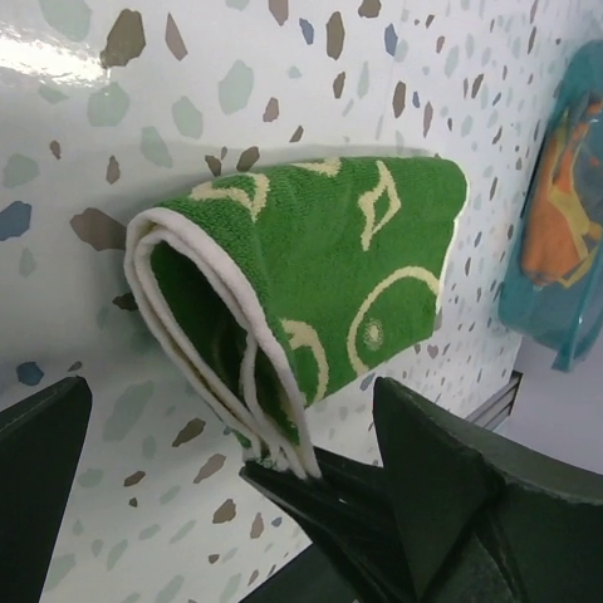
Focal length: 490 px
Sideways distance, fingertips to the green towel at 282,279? About 2.0 cm to the right.
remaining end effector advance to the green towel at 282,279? Still 6.6 cm.
